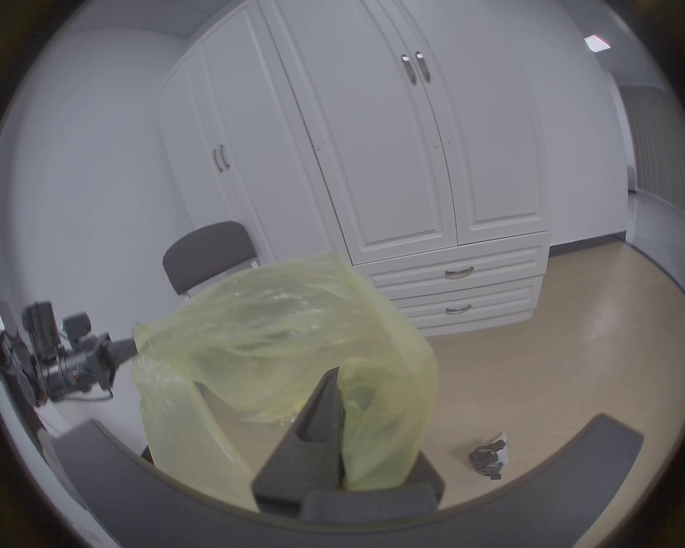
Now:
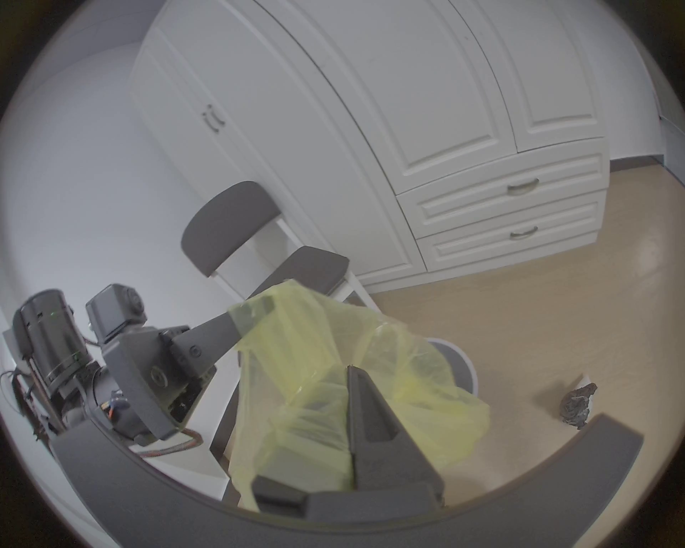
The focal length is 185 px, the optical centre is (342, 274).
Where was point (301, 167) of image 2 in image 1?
[282, 225]
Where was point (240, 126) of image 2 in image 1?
[242, 174]
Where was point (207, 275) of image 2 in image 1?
[178, 293]
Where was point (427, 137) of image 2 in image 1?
[384, 225]
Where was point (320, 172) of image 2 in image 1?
[296, 233]
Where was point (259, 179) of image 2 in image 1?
[245, 223]
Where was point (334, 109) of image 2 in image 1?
[318, 187]
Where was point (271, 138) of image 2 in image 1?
[264, 194]
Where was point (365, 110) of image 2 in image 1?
[341, 194]
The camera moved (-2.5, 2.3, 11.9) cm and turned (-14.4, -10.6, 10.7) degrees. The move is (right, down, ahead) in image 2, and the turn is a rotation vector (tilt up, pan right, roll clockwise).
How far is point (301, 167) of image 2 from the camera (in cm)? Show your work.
In image 1: (282, 225)
Lens distortion: too large to triangulate
Depth ≈ 56.4 cm
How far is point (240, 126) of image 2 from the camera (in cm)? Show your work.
In image 1: (242, 174)
Lens distortion: too large to triangulate
Depth ≈ 48.2 cm
